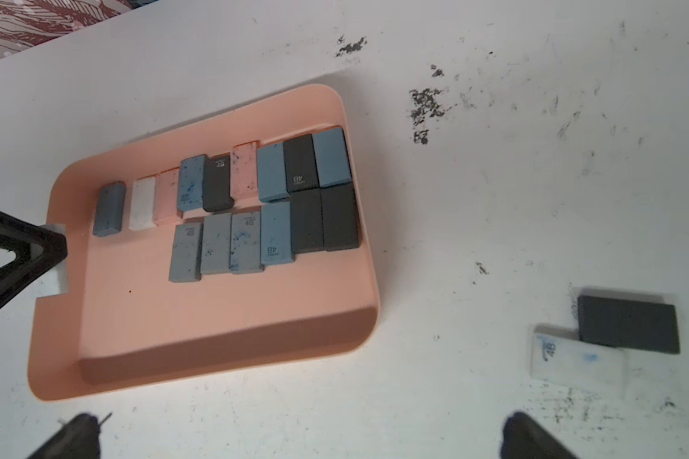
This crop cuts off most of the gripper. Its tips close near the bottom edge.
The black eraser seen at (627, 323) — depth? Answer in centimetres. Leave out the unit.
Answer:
22.9
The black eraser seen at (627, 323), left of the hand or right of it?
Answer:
right
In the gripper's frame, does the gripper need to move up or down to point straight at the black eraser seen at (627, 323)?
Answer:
down
